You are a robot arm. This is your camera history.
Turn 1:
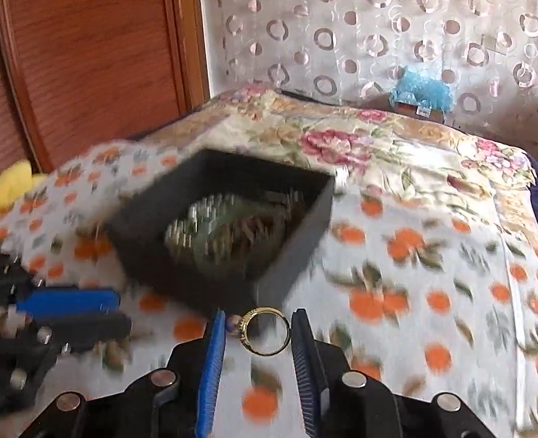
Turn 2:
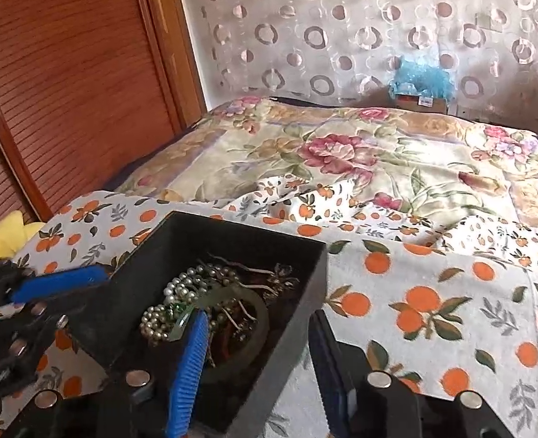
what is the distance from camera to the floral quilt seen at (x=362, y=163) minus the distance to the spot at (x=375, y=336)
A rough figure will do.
Approx. 28 inches.
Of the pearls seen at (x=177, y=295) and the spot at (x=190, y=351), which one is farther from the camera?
The pearls seen at (x=177, y=295).
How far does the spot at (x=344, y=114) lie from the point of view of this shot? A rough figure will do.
Approx. 47 inches.
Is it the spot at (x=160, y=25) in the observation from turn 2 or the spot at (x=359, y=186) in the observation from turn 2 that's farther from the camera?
The spot at (x=160, y=25) in the observation from turn 2.
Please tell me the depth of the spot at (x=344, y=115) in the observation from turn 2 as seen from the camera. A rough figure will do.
Approx. 46 inches.
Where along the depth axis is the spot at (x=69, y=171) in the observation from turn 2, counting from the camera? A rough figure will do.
Approx. 33 inches.
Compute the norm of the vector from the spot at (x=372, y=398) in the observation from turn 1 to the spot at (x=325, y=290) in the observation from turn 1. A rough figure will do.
Approx. 6 inches.
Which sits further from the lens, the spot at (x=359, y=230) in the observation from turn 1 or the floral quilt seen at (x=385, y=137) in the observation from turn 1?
The floral quilt seen at (x=385, y=137) in the observation from turn 1.
